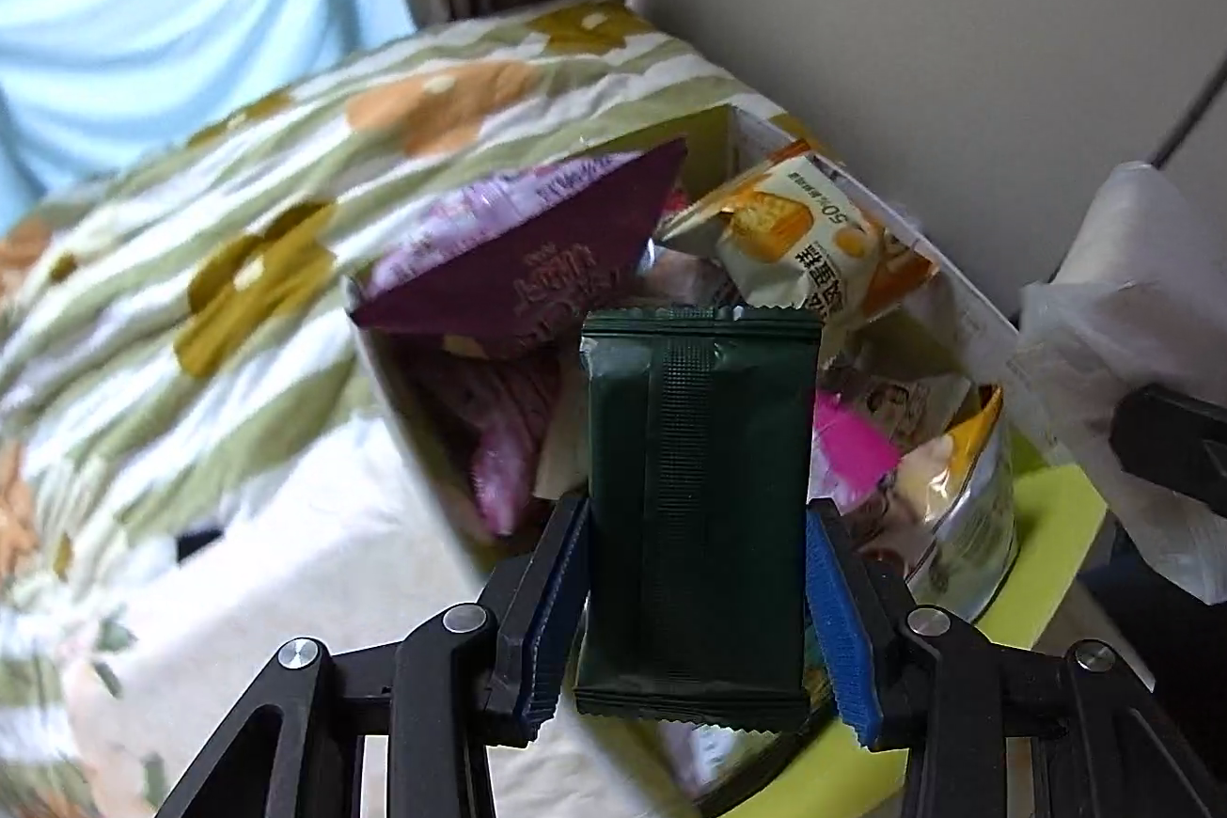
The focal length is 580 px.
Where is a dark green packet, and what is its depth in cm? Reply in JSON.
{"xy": [701, 399], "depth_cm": 11.3}
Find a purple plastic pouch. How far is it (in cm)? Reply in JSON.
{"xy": [509, 259], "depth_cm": 20.2}
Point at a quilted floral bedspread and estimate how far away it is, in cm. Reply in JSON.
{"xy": [211, 263], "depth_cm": 56.4}
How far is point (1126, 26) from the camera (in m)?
0.45
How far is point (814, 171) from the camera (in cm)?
26.8
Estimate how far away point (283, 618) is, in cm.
25.0
